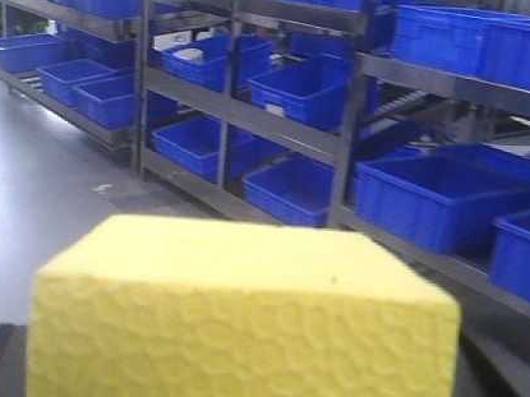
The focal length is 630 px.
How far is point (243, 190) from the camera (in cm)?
270.3
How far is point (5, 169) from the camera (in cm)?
326.7
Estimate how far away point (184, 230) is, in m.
0.097
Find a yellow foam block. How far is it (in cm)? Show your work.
Position in the image: (238, 374)
Edges: (27, 367), (454, 367)
Span in pixels = 454 - 27 = 427 px
Physical span ≈ 5.3 cm
Distance from the camera = focal length × physical span / span in pixels = 630 × 5.3 / 427 = 7.8 cm
